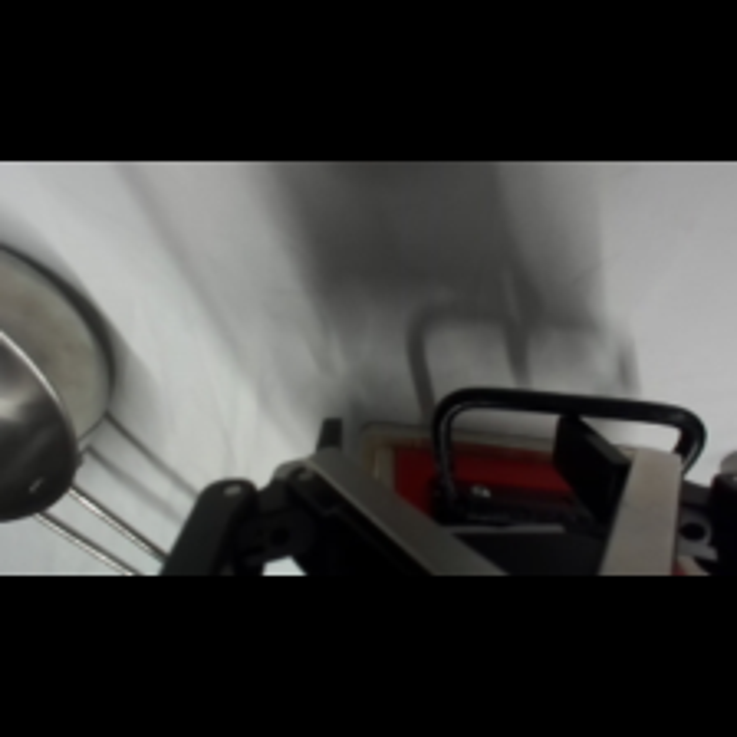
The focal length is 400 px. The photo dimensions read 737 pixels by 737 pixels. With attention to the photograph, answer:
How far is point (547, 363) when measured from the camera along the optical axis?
0.192 meters

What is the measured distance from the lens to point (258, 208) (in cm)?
15.9

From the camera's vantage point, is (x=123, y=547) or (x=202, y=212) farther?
(x=123, y=547)

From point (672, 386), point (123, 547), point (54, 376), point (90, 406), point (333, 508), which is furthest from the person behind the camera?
point (123, 547)

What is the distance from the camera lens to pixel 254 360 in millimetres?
195

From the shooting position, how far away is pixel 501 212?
0.517ft

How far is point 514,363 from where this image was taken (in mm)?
193

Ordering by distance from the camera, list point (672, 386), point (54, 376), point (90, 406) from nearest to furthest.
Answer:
point (54, 376) < point (90, 406) < point (672, 386)

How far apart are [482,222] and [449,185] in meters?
0.020

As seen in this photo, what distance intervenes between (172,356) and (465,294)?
5.61 inches

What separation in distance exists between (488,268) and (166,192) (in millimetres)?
134

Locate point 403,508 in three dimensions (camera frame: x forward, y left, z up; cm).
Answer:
(8.8, -0.7, -3.0)

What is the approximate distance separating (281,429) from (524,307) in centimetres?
13.8

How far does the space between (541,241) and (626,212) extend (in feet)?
0.108

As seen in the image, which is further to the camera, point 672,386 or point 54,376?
point 672,386

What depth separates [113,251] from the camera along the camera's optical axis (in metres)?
0.169

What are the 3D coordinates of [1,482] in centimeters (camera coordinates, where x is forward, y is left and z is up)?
(19.6, 18.2, -5.4)

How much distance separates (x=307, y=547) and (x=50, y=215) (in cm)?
16.8

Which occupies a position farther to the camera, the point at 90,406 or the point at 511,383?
the point at 511,383

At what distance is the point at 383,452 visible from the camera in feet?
0.687

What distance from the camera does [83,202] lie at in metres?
0.159

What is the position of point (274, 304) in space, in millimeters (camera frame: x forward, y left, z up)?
(180, 43, 31)

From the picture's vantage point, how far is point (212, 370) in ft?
0.650
